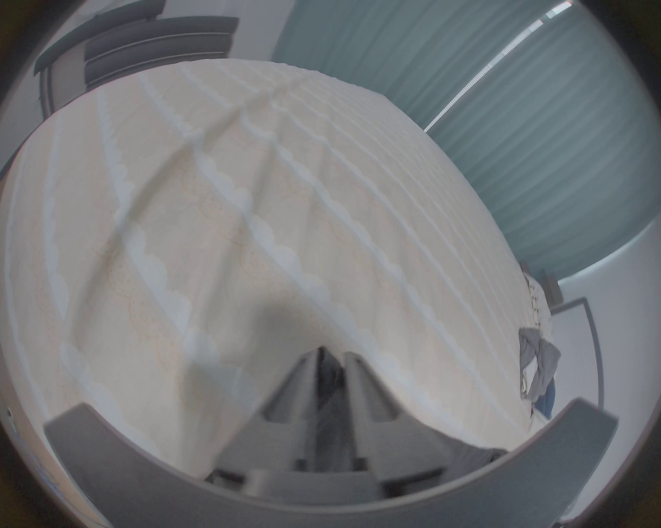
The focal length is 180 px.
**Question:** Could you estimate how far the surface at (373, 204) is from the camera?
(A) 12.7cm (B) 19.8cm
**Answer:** (B) 19.8cm

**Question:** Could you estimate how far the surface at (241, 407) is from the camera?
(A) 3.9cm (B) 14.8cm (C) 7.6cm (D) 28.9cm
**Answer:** (C) 7.6cm

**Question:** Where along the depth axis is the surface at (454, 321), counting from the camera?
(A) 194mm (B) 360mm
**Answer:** (A) 194mm

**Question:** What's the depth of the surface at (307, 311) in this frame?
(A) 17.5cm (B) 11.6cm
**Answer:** (B) 11.6cm

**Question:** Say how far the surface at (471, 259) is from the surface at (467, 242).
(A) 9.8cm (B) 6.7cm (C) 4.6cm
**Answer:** (C) 4.6cm

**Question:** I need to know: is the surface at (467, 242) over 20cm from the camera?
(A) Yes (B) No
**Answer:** (A) Yes

